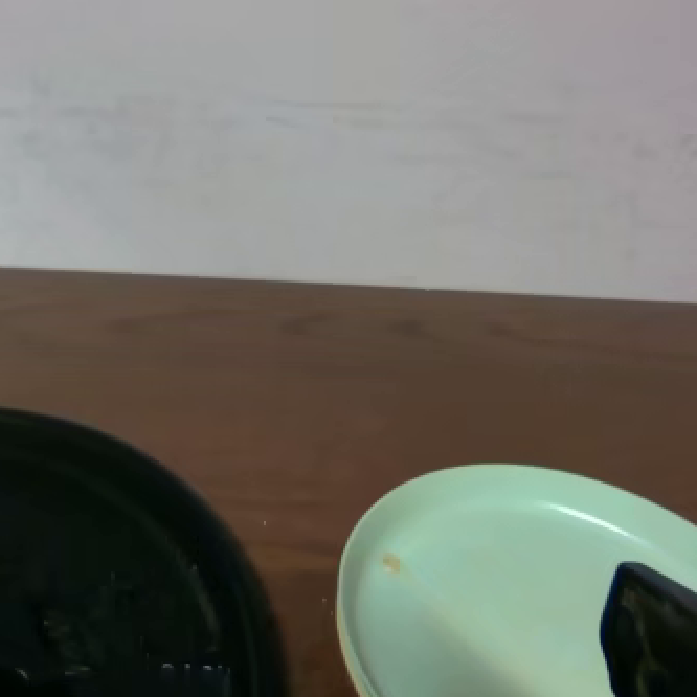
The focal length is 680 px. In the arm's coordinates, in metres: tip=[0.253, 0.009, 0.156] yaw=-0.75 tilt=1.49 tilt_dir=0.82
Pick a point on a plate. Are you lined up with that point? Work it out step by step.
Plate: at (486, 551)
Where the gripper would land, going straight down: below the image
Error right in the image ≈ 0.105 m
Error up in the image ≈ 0.176 m
Image right, in the arm's axes = (cos(yaw), sin(yaw)) = (cos(-0.75), sin(-0.75)) = (0.732, -0.682)
Image up, in the arm's axes = (-sin(yaw), cos(yaw)) = (0.682, 0.732)
Move = error right * image right + error up * image up = 0.105 * (0.732, -0.682) + 0.176 * (0.682, 0.732) = (0.197, 0.057) m
New position = tip + move = (0.253, 0.009) + (0.197, 0.057) = (0.450, 0.066) m
Distance to move = sqrt(0.197^2 + 0.057^2) = 0.205 m
Lined up (within 0.02 m)? 0.205 >= 0.02, so no
